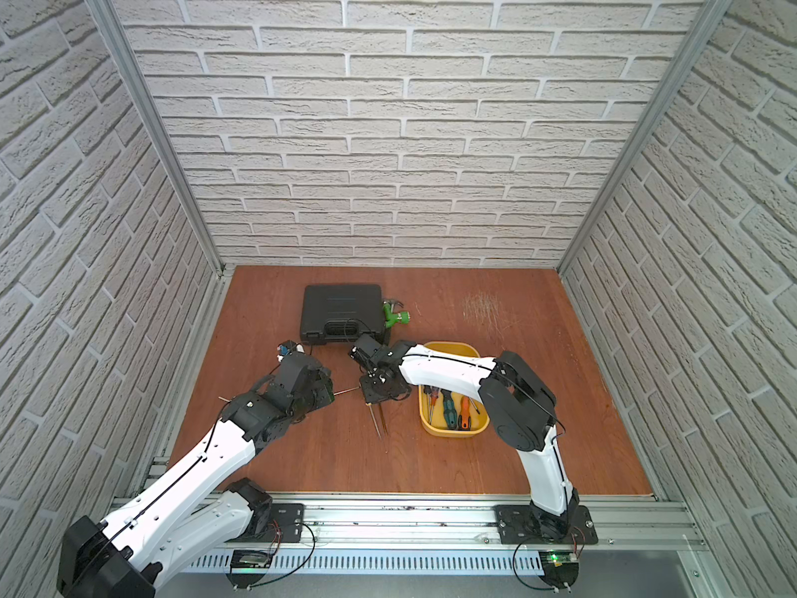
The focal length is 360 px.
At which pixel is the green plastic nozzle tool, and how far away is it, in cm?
(403, 318), 106.3 cm
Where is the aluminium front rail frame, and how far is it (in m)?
(393, 534), 0.746 m
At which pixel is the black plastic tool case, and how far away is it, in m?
(333, 314), 1.023 m
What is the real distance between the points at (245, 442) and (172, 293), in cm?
65.7
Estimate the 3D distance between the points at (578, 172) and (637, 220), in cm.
19.9
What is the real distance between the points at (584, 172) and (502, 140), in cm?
26.3
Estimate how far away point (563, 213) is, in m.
1.10
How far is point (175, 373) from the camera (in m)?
1.02
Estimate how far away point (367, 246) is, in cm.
120.6
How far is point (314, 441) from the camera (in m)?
0.86
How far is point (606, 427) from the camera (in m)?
0.90
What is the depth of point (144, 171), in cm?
86.7
